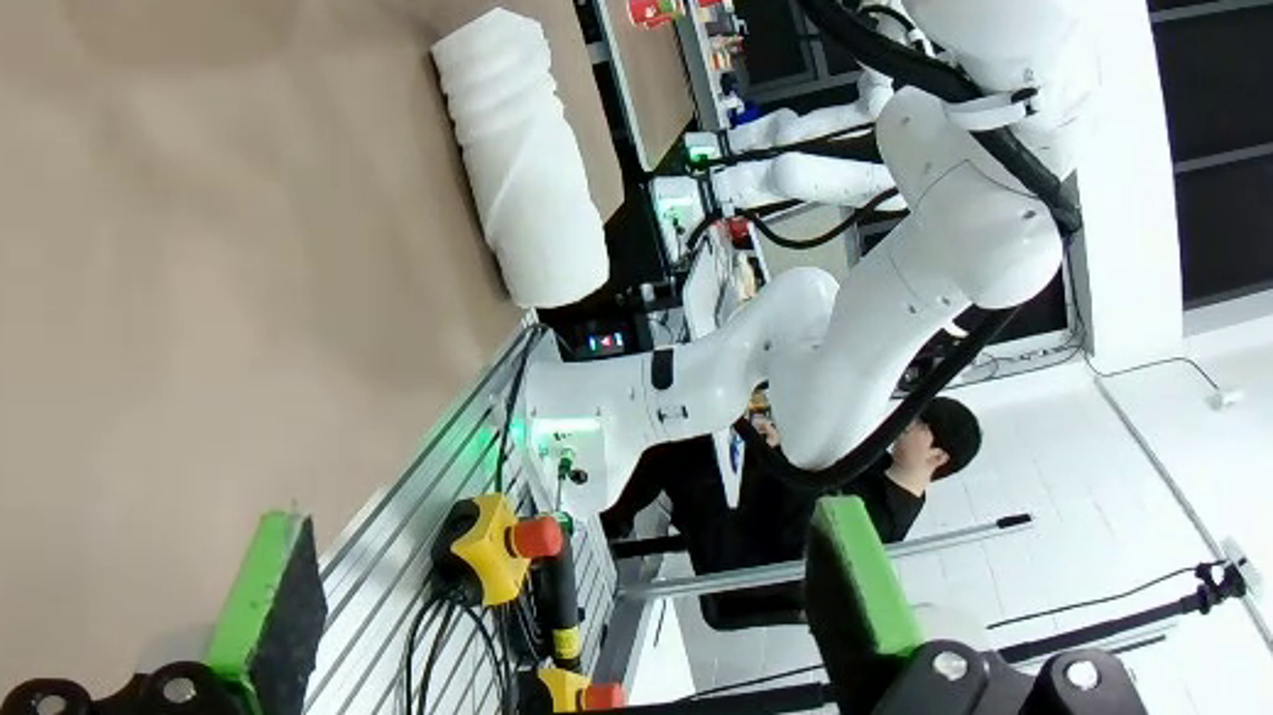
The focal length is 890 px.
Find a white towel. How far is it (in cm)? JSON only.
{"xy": [532, 157], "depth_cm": 60.8}
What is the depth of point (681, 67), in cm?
313.6
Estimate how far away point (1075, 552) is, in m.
2.832
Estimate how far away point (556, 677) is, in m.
0.852
